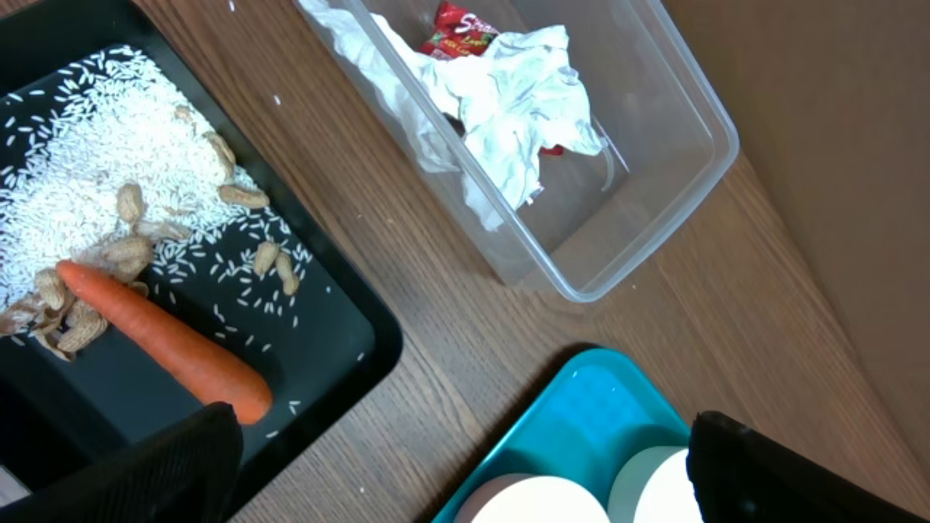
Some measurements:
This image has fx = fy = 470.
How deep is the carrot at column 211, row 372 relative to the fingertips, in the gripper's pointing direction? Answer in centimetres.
14 cm
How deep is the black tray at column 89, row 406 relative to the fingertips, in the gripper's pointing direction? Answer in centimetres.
13 cm
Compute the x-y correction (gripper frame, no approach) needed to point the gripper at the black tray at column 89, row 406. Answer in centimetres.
left 21 cm, then down 12 cm
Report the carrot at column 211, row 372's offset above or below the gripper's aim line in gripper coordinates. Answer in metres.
down 0.10 m
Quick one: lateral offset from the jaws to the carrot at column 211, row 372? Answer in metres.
left 0.14 m
